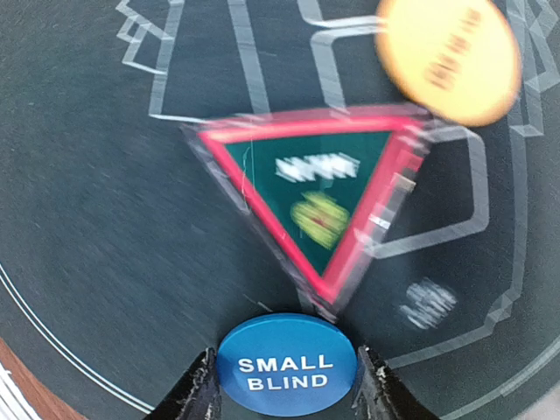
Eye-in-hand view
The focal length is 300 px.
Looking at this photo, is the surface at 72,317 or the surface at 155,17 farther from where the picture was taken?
the surface at 72,317
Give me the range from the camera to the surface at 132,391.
about 107 mm
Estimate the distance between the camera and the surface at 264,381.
about 87 mm
